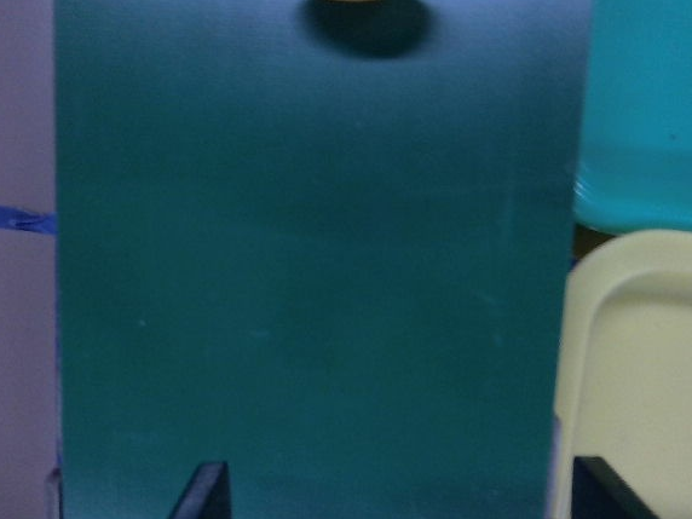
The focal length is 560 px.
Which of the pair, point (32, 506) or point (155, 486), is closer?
point (155, 486)

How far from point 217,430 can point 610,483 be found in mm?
109

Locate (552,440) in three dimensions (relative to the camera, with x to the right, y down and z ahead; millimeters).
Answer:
(60, 53, 161)

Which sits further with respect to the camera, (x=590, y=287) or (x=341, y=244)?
(x=590, y=287)

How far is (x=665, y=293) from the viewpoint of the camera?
210mm

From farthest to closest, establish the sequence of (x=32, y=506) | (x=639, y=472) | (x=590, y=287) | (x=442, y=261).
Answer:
(x=32, y=506), (x=639, y=472), (x=590, y=287), (x=442, y=261)

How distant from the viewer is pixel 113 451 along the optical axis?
0.175 m

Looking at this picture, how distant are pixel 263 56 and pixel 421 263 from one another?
7.2cm

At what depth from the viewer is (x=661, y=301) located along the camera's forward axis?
21.7 centimetres

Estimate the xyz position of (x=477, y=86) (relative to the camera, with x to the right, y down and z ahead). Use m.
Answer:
(0.035, -0.047, 0.152)

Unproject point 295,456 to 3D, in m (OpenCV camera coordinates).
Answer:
(-0.015, 0.060, 0.169)

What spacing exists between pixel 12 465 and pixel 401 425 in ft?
0.667

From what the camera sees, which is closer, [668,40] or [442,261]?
[442,261]

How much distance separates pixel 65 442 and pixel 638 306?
21.1 cm

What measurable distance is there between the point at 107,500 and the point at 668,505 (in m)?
0.218

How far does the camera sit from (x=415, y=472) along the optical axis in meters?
0.166

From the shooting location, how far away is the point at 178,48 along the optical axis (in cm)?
15.9

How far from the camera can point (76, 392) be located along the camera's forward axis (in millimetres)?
174

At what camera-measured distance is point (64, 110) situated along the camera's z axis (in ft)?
0.539

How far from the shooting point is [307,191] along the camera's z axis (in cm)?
16.0

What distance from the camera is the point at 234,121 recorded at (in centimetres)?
16.0

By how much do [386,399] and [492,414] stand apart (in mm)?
31

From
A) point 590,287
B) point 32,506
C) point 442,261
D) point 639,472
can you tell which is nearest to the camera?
point 442,261
